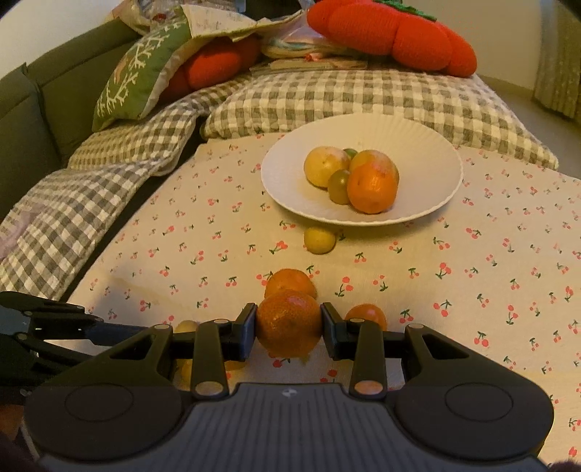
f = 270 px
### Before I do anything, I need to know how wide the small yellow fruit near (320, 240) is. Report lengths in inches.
Around 1.1 in, I'd say.

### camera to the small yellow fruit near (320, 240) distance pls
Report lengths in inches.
Depth: 9.1 in.

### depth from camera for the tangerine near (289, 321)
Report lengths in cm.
It's roughly 12.1 cm from the lens.

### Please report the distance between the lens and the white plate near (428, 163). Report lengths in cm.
25.4 cm or so.

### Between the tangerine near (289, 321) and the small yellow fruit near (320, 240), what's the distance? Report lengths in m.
My estimate is 0.120 m.

